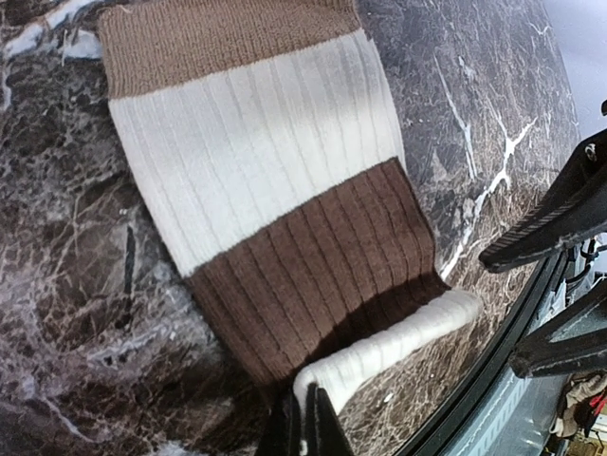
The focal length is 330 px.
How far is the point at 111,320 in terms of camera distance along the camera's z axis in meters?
0.07

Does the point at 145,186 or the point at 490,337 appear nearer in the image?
the point at 145,186

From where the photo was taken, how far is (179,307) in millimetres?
83

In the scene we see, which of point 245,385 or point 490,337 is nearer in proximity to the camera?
point 245,385

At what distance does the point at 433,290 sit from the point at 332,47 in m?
0.10

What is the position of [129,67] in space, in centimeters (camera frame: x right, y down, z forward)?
(-4.3, -4.2, 7.0)

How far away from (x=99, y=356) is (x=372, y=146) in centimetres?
10.5

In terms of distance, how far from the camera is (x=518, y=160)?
20.3cm

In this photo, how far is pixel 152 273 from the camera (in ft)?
0.26

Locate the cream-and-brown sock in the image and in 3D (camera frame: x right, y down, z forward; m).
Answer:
[275, 218], at (-0.006, -0.003, 0.090)

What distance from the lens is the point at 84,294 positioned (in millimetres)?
69

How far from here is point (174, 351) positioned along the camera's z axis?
0.08 metres

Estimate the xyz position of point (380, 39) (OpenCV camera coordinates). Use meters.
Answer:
(0.037, -0.082, 0.121)

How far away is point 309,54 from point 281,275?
68 millimetres

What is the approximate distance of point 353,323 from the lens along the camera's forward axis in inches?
4.06

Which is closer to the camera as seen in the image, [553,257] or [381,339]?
[381,339]

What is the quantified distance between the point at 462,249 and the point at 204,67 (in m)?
0.15

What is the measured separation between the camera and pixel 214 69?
0.261 feet
